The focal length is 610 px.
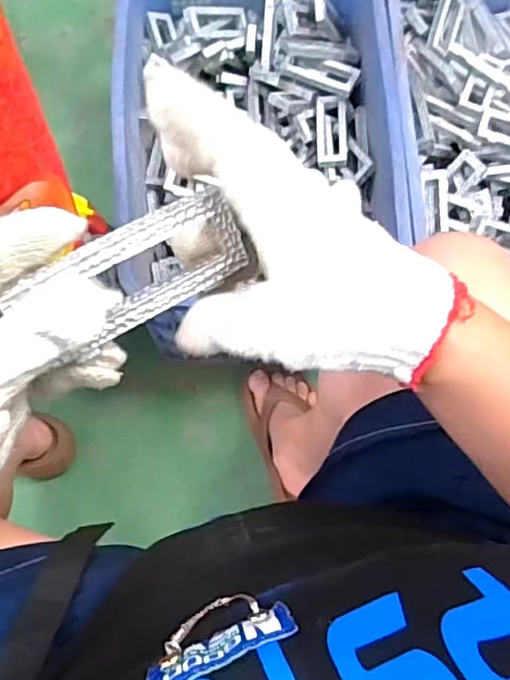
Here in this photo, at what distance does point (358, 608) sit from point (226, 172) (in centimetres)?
17.5

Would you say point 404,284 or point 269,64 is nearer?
point 404,284

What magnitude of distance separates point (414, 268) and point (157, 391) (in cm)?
72.8

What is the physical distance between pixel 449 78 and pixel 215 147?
706mm

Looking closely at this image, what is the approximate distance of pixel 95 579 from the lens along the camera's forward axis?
44.3cm

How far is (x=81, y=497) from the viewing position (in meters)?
0.909

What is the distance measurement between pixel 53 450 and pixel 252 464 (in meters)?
0.295

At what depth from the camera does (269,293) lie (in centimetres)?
26.7

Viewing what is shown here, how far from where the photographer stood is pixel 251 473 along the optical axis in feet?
3.016

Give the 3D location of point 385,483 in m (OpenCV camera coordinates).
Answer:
(0.093, 0.103, 0.429)

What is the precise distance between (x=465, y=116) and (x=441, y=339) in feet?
2.301

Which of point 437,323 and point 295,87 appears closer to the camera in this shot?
point 437,323

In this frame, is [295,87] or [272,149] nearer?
[272,149]

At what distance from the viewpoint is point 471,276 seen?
52.7 centimetres

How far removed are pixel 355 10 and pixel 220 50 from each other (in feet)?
0.687

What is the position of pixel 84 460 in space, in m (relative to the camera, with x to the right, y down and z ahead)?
(-0.259, 0.183, 0.919)

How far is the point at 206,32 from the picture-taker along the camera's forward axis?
88.2cm

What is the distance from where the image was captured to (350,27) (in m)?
0.934

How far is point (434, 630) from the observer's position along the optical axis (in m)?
0.179

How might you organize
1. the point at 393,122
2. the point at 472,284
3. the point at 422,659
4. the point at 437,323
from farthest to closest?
the point at 393,122 → the point at 472,284 → the point at 437,323 → the point at 422,659

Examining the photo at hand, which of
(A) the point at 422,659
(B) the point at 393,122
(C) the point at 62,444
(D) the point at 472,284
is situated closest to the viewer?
(A) the point at 422,659

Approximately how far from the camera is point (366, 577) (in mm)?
213

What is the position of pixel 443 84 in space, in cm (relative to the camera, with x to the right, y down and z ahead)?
(26.9, -36.4, 87.9)
